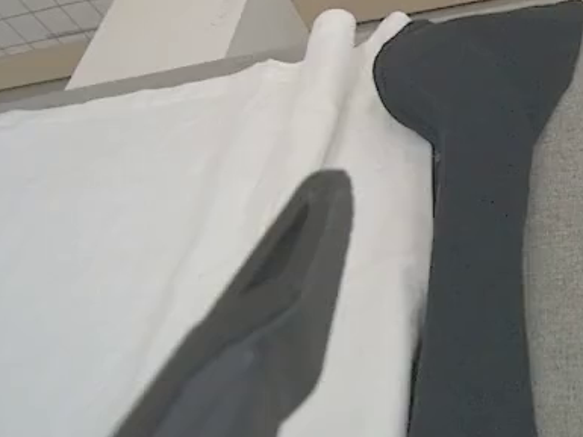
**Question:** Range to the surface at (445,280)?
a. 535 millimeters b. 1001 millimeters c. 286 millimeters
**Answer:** c. 286 millimeters

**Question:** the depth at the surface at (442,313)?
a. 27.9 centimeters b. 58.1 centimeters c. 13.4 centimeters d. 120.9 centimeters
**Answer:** a. 27.9 centimeters

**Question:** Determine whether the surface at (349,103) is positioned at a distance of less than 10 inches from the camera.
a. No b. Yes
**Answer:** a. No

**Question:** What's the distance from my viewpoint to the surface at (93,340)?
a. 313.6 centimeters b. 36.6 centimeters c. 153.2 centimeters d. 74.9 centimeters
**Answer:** b. 36.6 centimeters

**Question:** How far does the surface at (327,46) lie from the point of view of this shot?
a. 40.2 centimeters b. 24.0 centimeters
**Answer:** a. 40.2 centimeters

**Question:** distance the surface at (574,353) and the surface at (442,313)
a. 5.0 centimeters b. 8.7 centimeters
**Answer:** a. 5.0 centimeters

